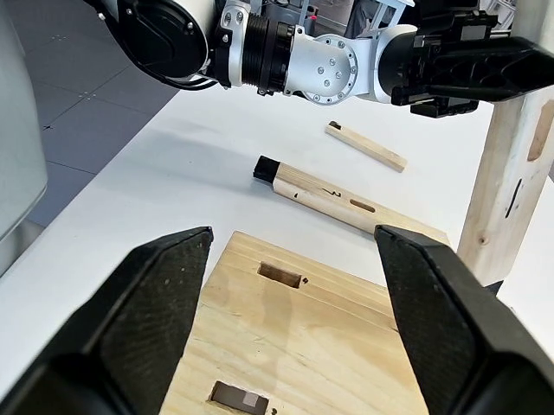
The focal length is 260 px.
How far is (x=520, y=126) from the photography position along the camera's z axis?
0.478 feet

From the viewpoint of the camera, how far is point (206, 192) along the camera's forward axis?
0.974 feet

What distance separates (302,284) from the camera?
0.220m

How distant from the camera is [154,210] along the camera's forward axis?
0.864ft

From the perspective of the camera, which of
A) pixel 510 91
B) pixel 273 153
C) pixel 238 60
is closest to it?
pixel 510 91

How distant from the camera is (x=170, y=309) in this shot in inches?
2.83

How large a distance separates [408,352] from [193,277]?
2.78 inches

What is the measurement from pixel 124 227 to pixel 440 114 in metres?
0.279

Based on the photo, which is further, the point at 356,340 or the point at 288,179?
the point at 288,179

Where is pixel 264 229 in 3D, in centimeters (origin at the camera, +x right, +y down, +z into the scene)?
(-2.5, 1.0, 28.5)

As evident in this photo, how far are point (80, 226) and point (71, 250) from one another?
0.025m

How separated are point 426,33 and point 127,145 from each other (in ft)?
1.019

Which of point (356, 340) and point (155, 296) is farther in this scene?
point (356, 340)

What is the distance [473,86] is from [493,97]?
12 millimetres

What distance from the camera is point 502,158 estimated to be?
6.16 inches

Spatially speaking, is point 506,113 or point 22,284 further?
point 22,284

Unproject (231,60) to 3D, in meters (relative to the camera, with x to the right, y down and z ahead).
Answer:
(-0.052, -0.147, 0.243)

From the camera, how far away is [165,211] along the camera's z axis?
26.6 centimetres

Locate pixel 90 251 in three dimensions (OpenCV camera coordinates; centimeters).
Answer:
(-16.7, 2.6, 22.2)

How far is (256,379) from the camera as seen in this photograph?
0.172 m

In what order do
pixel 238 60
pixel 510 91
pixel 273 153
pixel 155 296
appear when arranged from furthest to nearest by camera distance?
1. pixel 273 153
2. pixel 238 60
3. pixel 510 91
4. pixel 155 296

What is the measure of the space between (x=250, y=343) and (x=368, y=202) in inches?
8.38

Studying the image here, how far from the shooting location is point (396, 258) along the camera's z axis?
86mm
